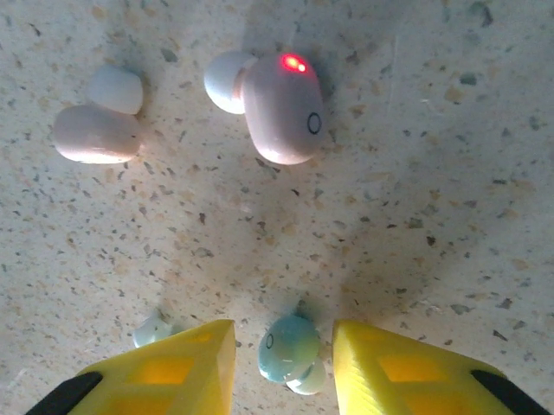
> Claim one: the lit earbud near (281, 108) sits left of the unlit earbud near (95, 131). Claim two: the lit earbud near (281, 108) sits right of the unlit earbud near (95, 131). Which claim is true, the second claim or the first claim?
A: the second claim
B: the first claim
A
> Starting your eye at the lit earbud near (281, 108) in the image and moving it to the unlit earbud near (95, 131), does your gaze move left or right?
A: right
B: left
B
